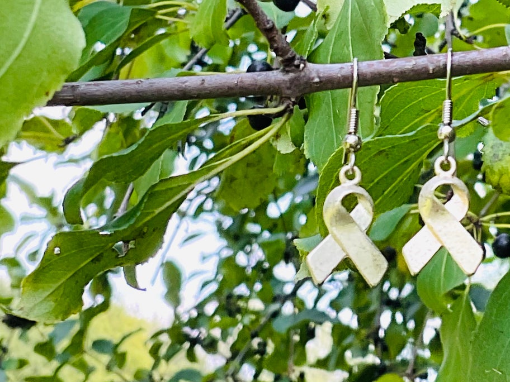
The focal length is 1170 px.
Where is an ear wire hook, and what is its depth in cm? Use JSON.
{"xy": [448, 103], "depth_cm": 20.6}
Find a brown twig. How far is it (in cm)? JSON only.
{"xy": [343, 71], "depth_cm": 21.3}
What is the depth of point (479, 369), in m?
0.20
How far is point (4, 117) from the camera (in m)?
0.17
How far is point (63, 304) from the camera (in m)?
0.23
